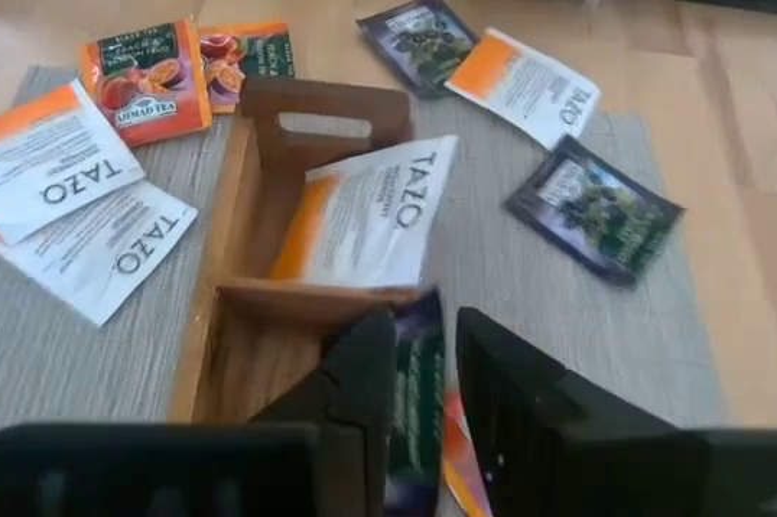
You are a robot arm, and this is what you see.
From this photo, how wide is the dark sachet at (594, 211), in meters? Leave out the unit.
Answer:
0.08
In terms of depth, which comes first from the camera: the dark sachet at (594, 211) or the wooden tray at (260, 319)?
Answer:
wooden tray
